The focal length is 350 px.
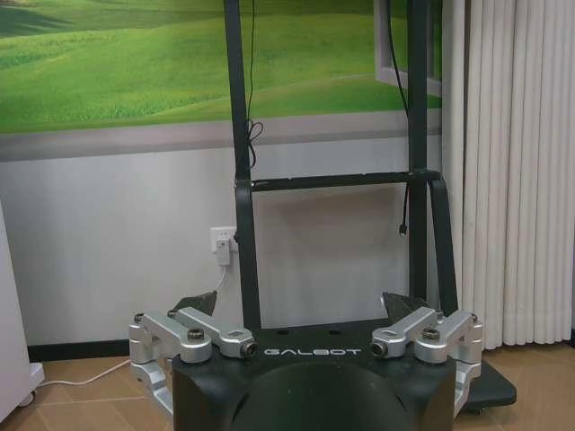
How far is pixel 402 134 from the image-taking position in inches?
45.39

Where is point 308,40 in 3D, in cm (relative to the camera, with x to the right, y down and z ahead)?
(8.0, -55.2, 109.5)

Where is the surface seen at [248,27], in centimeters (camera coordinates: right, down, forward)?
(-10.7, -58.7, 108.2)

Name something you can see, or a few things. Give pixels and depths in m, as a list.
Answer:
- black TV stand [243, 225]: 0.903 m
- wall socket [216, 235]: 1.179 m

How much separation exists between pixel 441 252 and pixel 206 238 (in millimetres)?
726

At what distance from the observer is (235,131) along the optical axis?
3.292 ft

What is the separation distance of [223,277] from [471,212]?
815 mm

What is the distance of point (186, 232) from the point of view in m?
1.18

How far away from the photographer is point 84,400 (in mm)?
1007

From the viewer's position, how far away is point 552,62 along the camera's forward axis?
98.4 centimetres

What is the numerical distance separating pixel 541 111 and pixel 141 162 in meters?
1.22

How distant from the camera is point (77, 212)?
1.16 m

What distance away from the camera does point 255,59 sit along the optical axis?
1099mm

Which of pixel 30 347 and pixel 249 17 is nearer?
pixel 249 17

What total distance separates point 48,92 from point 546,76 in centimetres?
148.2

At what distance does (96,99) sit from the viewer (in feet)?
3.61
